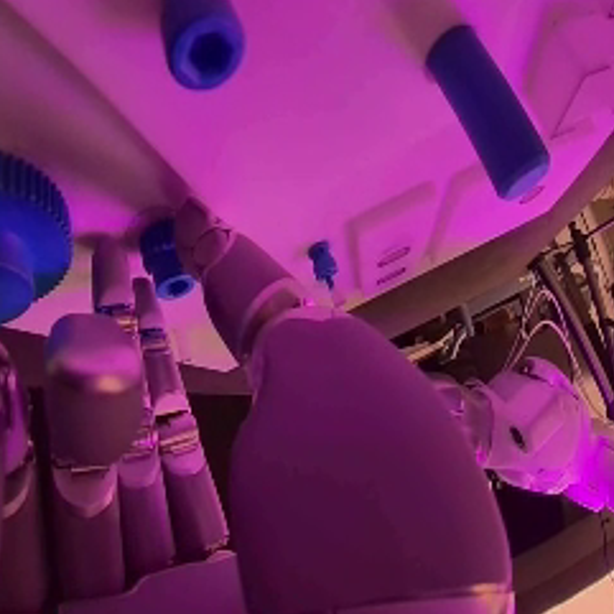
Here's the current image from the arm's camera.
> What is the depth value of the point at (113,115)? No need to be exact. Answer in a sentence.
From the viewpoint of this photo, the point at (113,115) is 7 centimeters away.
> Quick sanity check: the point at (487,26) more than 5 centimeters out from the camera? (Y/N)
Y.
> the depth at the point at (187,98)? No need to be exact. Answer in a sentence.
From the viewpoint of this photo, the point at (187,98) is 7 centimeters away.
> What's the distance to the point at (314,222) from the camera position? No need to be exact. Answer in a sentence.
The distance between the lens and the point at (314,222) is 17 centimeters.
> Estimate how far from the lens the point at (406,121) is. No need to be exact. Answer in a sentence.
Along the camera's viewing axis, the point at (406,121) is 11 centimeters out.
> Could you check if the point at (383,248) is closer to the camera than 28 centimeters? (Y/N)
Y.
